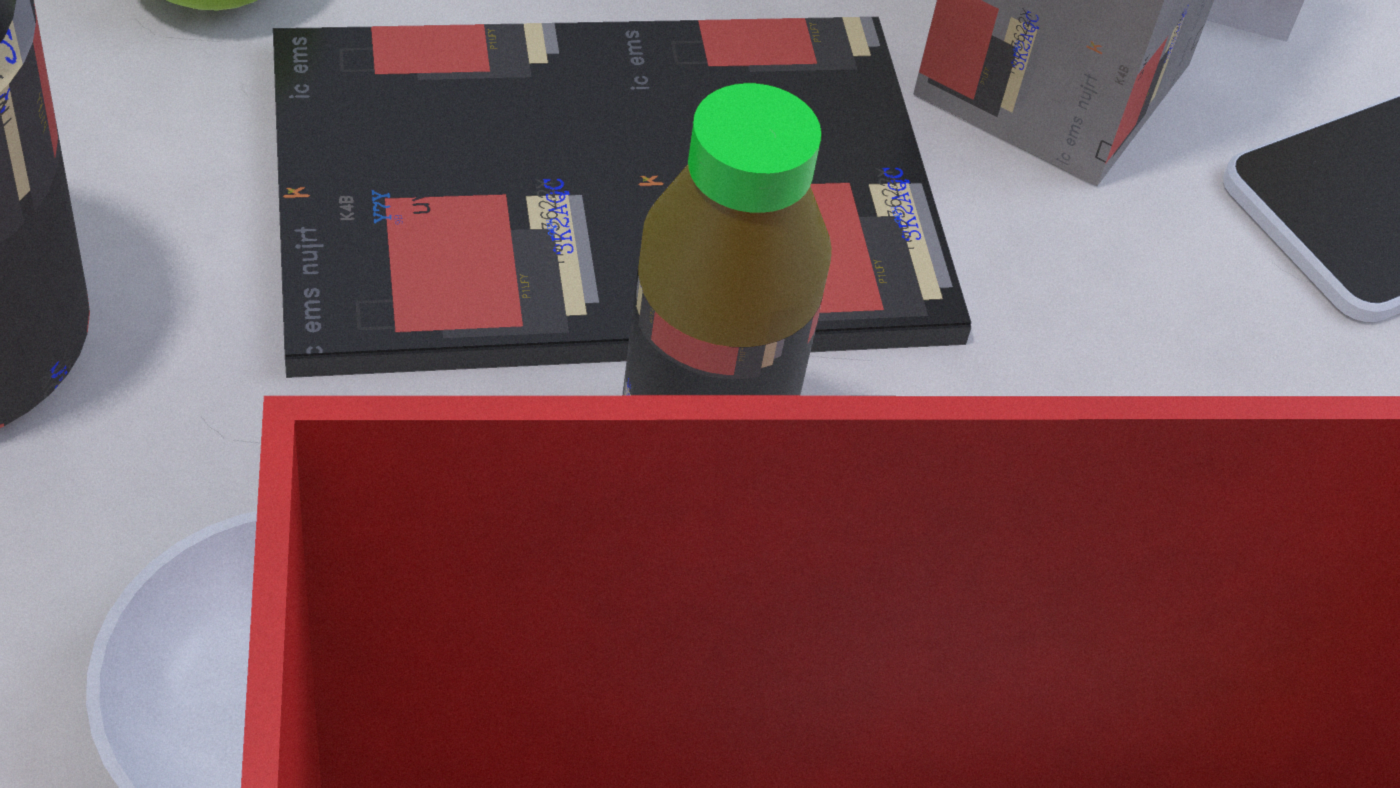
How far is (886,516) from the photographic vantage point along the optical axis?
335 mm

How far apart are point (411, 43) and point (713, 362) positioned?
0.206m

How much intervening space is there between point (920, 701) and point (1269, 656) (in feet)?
0.211

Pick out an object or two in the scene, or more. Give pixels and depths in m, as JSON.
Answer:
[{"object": "book", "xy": [556, 181], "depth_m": 0.633}]

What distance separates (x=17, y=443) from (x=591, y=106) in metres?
0.205

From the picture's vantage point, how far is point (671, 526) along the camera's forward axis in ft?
1.088

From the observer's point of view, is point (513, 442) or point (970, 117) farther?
point (970, 117)

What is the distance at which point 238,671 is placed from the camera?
52.1 centimetres

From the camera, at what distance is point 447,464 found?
31.4 centimetres

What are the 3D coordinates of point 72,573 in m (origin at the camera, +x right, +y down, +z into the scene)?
(-0.163, 0.046, 0.538)

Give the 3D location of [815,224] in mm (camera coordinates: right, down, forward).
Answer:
(28, -41, 504)

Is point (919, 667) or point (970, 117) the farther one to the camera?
point (970, 117)

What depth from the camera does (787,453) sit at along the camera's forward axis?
319 millimetres

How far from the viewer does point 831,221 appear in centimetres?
63.5

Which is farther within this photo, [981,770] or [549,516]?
[981,770]

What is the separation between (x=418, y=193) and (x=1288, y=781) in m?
0.319

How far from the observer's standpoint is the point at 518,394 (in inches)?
23.28

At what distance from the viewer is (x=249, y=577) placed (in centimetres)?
53.0
